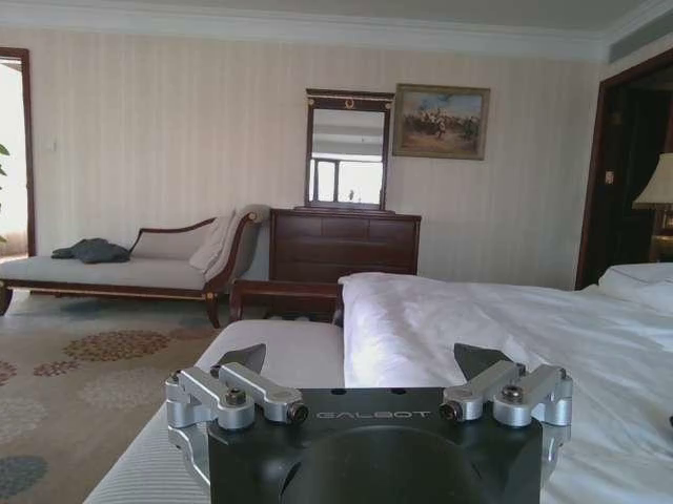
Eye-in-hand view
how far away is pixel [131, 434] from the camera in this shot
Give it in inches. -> Around 61.1 inches.
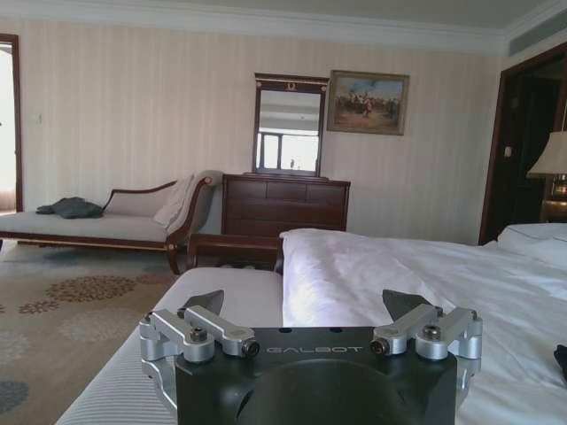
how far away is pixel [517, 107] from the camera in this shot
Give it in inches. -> Around 133.4 inches.
